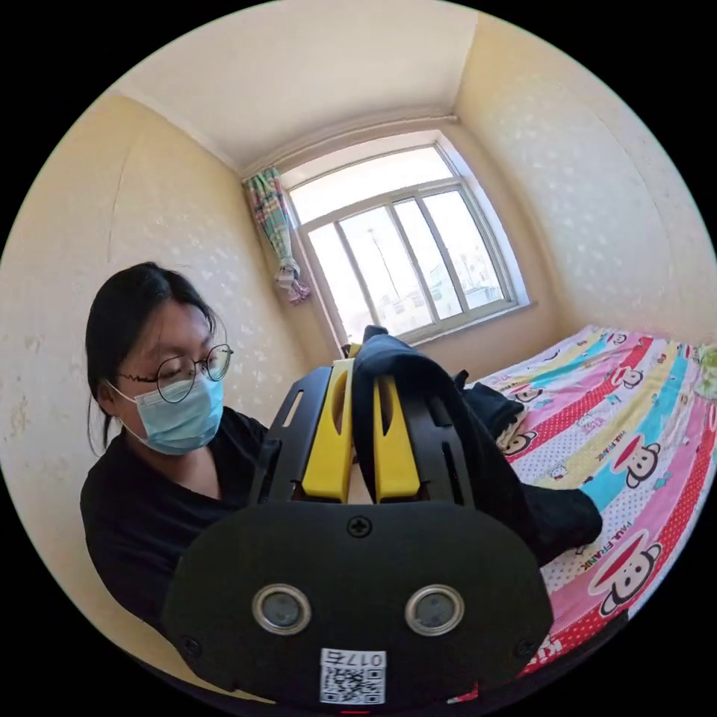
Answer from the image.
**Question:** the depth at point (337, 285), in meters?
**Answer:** 1.691m

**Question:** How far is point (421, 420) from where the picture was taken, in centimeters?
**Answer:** 7.8cm

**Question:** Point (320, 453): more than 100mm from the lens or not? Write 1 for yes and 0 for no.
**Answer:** 0

